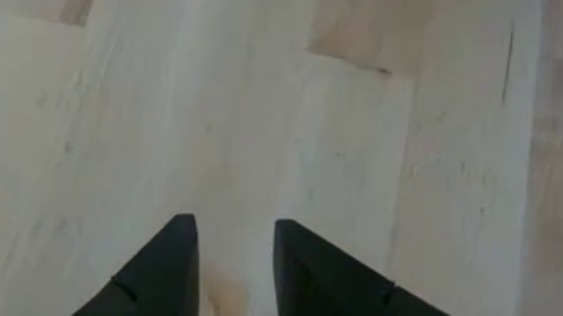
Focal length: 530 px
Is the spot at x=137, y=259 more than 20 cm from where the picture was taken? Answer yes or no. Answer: no
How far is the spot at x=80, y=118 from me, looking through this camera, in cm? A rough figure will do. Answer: 19
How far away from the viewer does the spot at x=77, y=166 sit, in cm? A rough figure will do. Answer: 18
